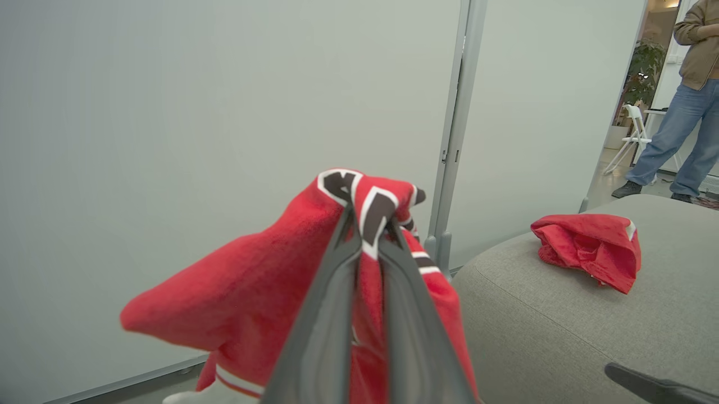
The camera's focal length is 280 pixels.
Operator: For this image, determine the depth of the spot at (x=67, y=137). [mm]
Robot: around 364 mm
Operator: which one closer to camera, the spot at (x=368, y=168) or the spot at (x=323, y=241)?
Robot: the spot at (x=323, y=241)
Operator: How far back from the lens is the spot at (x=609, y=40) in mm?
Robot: around 979 mm
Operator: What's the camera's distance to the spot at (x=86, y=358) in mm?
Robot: around 464 mm
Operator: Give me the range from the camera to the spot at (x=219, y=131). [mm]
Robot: around 462 mm
